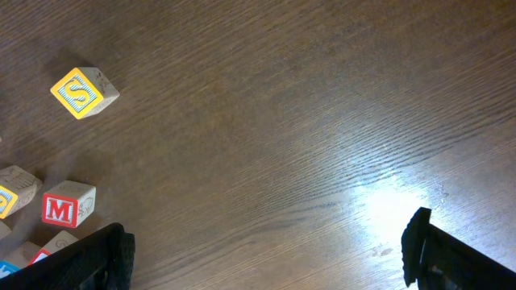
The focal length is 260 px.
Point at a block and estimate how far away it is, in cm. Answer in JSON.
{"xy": [85, 91], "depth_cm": 20.5}
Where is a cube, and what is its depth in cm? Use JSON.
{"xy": [20, 184], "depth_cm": 23.7}
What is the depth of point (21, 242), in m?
0.274
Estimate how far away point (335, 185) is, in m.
0.273
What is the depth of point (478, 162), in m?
0.274
